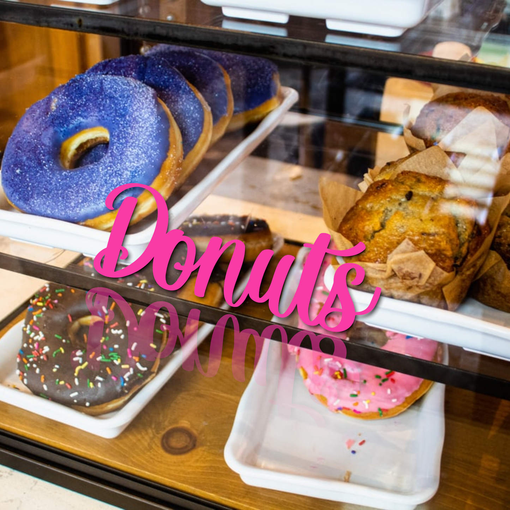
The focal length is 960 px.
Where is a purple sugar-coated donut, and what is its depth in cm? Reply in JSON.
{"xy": [164, 90], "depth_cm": 59.9}
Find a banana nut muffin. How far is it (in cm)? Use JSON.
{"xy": [413, 220], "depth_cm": 53.4}
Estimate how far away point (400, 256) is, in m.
0.527
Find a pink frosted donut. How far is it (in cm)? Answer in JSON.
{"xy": [357, 376], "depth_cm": 66.2}
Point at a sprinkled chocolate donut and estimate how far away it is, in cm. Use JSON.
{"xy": [67, 339], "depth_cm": 70.1}
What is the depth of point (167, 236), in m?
0.582
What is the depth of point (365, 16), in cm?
47.5
